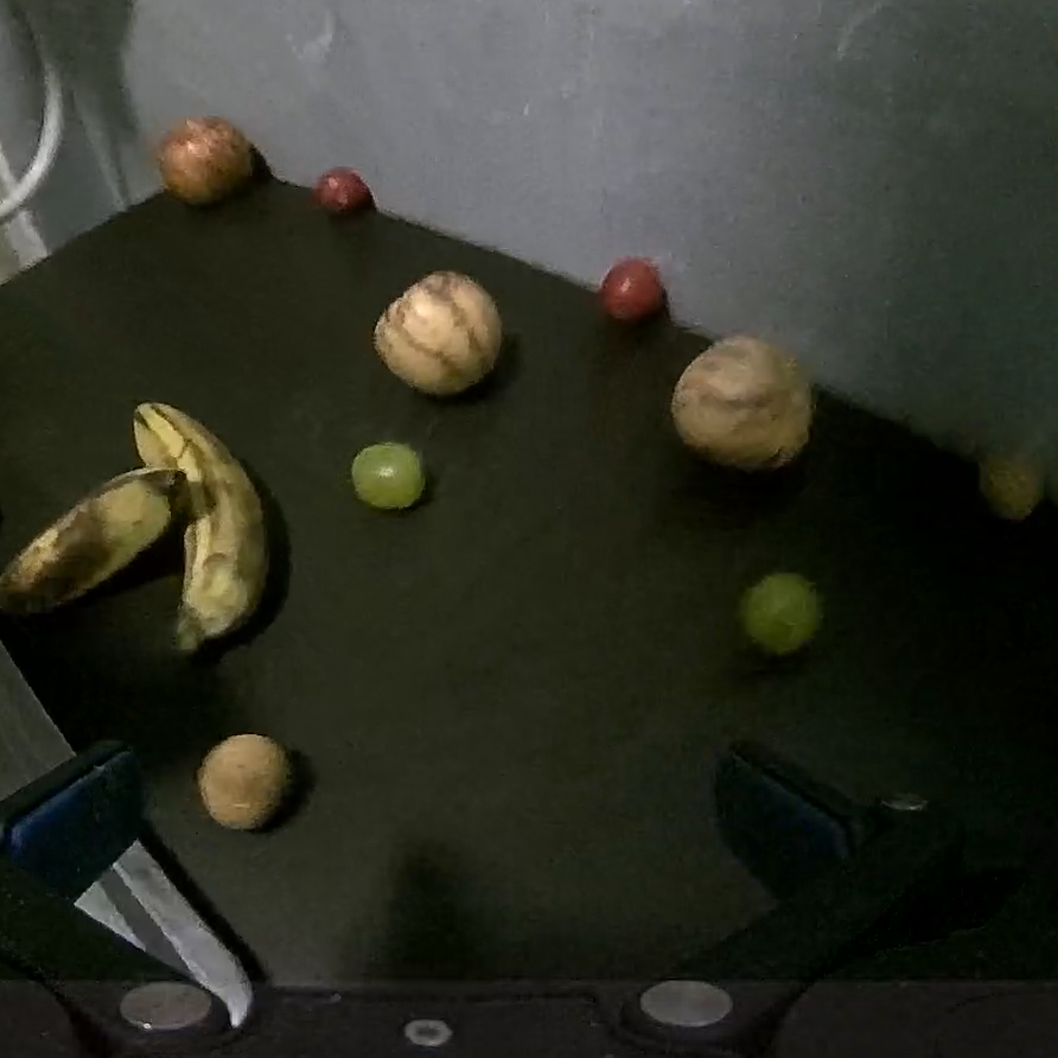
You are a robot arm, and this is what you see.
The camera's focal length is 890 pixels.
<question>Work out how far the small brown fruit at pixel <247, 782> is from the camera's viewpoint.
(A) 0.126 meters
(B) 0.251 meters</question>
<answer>B</answer>
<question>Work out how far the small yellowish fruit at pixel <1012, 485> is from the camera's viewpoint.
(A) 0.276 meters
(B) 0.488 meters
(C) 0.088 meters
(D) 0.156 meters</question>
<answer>A</answer>
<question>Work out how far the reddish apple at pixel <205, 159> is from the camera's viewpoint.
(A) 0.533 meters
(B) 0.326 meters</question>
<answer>A</answer>
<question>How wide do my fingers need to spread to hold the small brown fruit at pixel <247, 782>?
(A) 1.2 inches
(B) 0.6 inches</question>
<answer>A</answer>
